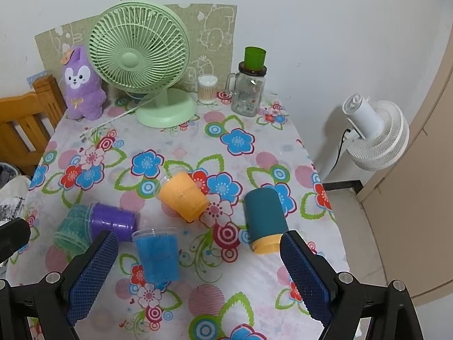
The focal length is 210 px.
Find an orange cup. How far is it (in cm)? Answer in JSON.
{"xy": [179, 192], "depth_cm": 35.4}
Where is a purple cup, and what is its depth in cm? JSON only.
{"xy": [104, 217], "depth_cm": 31.9}
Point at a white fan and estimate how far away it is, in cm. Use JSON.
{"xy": [381, 140], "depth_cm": 52.7}
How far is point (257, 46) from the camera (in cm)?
53.7
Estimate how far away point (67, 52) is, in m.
0.47
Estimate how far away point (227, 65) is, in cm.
58.7
